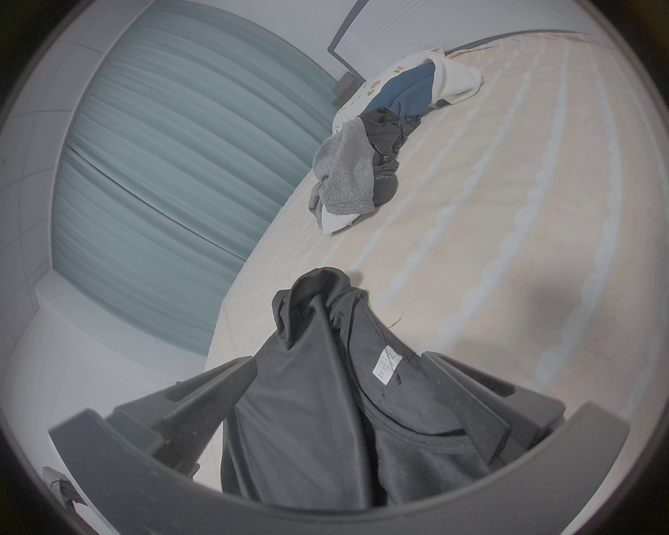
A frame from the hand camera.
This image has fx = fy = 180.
### Judge whether the surface at x=241, y=352 lies more than 80 centimetres away from the camera. Return JSON.
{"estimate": false}

### Camera-to-surface at x=205, y=162 range in centimeters? No need to be exact. Return JSON.
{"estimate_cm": 107}

### is the camera less than 20 centimetres away from the surface at x=495, y=284
Return JSON.
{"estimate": true}

### Checking: how far is the surface at x=256, y=151 from my camera right now in centimeters? No need to be exact. Return JSON.
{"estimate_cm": 116}

### How much is the distance from the surface at x=256, y=151 to the surface at x=495, y=284 in centimeters? No need to be exact. Return JSON.
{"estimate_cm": 156}

### Out of the surface at x=311, y=143 and the surface at x=478, y=157, which one is the farther away? Return JSON.
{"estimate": "surface at x=311, y=143"}

